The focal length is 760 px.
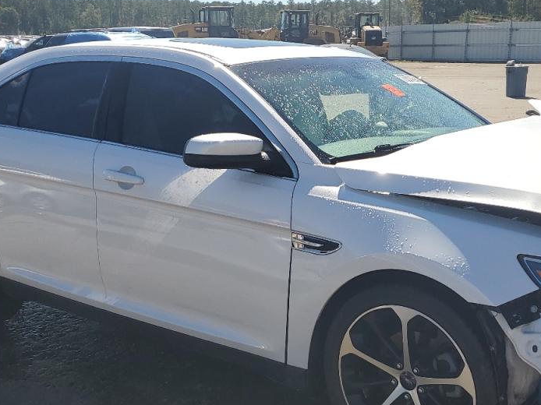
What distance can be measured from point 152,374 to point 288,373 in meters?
1.16

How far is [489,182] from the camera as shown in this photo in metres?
2.85

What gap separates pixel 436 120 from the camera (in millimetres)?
3933

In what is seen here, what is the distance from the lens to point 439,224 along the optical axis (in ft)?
9.27

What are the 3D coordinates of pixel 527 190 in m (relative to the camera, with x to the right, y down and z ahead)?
(0.94, -0.05, 2.76)

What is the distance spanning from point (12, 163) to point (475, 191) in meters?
2.61

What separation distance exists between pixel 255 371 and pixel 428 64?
48002mm

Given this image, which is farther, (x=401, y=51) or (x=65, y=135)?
(x=401, y=51)

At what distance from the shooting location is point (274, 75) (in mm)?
3713

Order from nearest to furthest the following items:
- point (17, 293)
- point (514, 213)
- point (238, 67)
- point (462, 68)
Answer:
1. point (514, 213)
2. point (238, 67)
3. point (17, 293)
4. point (462, 68)

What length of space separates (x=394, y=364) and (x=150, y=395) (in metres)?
1.49

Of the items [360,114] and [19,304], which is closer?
[360,114]

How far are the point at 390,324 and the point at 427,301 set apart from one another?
227 millimetres

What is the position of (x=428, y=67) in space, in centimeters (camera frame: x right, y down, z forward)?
(916, -782, 4445)

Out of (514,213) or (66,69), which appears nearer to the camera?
(514,213)

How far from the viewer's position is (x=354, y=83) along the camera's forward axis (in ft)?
13.0

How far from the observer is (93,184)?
388 cm

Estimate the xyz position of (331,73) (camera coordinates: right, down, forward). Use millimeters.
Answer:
(315, -655, 3950)

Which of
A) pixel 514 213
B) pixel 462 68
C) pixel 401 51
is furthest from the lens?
pixel 401 51

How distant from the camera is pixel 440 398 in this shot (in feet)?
9.41

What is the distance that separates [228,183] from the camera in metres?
3.40

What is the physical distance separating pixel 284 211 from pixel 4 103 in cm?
216

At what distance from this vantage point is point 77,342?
4.66 m
